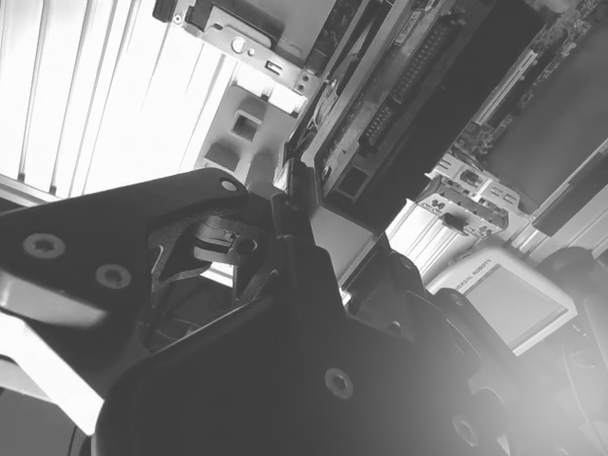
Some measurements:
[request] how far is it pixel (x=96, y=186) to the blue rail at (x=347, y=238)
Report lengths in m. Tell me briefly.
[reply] roughly 0.462 m
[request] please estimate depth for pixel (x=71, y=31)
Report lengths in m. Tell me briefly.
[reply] Pixel (x=71, y=31) sits about 0.393 m away.
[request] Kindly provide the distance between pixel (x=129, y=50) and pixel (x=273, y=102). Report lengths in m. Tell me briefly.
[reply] 0.163 m
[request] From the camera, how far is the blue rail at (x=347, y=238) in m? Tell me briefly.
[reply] Close to 0.131 m.
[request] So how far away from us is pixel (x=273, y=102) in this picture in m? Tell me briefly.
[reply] Around 0.431 m.
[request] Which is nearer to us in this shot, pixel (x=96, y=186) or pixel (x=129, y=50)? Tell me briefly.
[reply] Pixel (x=129, y=50) is nearer the lens.
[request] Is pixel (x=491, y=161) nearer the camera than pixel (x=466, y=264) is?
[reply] Yes
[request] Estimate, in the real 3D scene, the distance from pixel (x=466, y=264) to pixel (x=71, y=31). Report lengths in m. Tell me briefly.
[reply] Around 0.551 m, point to point.
